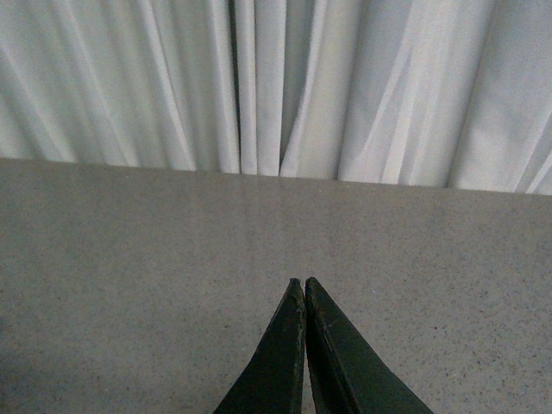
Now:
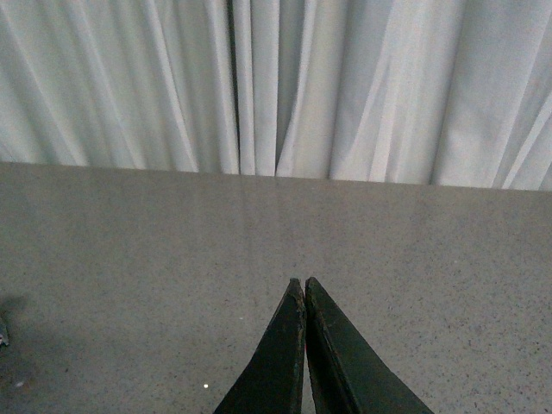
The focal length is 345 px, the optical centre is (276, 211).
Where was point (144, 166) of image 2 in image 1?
[137, 164]
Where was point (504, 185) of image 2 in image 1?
[528, 190]
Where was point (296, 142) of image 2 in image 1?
[302, 141]
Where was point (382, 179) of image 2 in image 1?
[395, 181]
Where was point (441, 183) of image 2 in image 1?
[459, 186]
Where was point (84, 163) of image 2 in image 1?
[72, 160]
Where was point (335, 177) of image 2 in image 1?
[344, 178]
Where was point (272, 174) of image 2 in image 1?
[275, 174]
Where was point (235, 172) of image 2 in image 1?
[236, 171]
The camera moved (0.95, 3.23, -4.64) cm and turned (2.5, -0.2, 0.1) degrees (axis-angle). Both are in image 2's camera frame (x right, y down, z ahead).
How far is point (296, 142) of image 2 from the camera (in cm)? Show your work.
Same point in image 1: (302, 141)
Lens distortion: small
With the camera's turn undone = (302, 141) rotated by (-2.5, 0.2, -0.1) degrees = (303, 156)
Parallax in y = 156 - 142 = 14 px
Pixels from centre = 156 - 211 = -55 px
Depth = (focal length · move down - pixels from centre · move ahead) / parallax = (345 · 3.23 - (-55) · (-4.64)) / 14 = (1114.35 - 255.2) / 14 = 859.15 / 14 = 61.4 cm
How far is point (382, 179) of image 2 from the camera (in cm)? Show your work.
Same point in image 1: (395, 181)
Lens distortion: small
With the camera's turn undone = (395, 181) rotated by (-2.5, 0.2, -0.1) degrees = (396, 196)
Parallax in y = 196 - 179 = 17 px
Pixels from centre = 196 - 211 = -15 px
Depth = (focal length · move down - pixels from centre · move ahead) / parallax = (345 · 3.23 - (-15) · (-4.64)) / 17 = (1114.35 - 69.6) / 17 = 1044.75 / 17 = 61.5 cm
